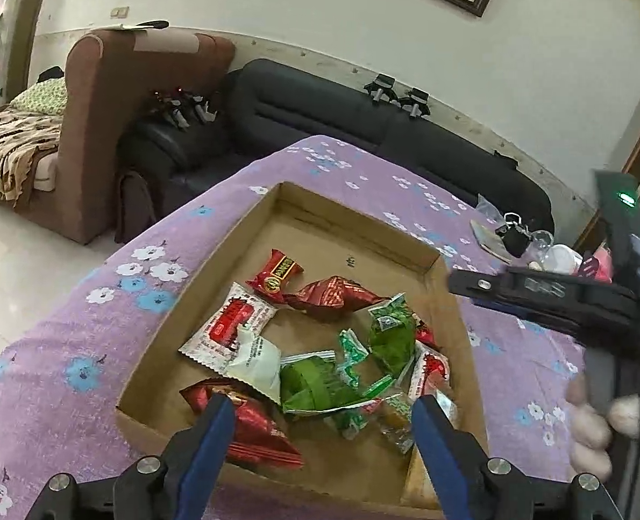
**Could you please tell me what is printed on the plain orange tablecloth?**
The tablecloth is purple, with blue and white flowers.

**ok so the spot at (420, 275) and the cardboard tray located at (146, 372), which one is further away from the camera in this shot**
the spot at (420, 275)

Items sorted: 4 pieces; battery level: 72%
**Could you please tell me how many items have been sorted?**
4 pieces

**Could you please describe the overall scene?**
A shallow brown box holding wrapped snacks in red, green and white sits on a table with a purple floral cloth. Gripper jaws reach in from the bottom edge, and another black mechanical arm is at the right. A black sofa and a brown padded piece of furniture stand against a pale wall behind.

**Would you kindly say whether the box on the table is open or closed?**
It is open at the top.

